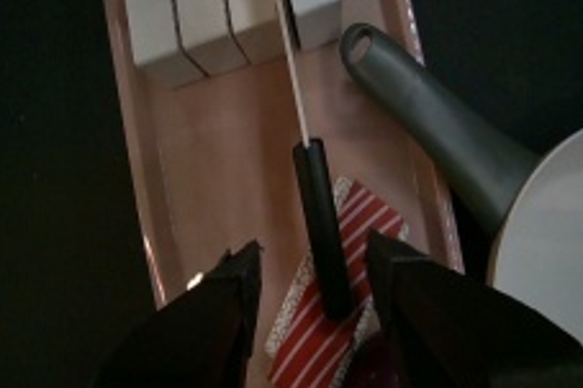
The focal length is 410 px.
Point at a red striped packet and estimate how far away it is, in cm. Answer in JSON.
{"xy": [294, 363], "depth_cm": 17.1}
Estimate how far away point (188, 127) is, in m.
0.213
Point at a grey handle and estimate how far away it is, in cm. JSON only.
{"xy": [440, 124], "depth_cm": 16.8}
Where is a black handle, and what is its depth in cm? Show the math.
Position in the image: (322, 201)
Edge pixels: (310, 233), (337, 227)
Apparent size = sqrt((337 - 310)^2 + (233 - 227)^2) = 28 px
Actual size ≈ 1.1 cm
Distance = focal length * actual size / apparent size = 410 * 1.1 / 28 = 16.1 cm
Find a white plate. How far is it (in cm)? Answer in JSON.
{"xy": [568, 201], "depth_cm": 17.5}
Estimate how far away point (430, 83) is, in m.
0.168
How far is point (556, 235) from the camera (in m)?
0.177
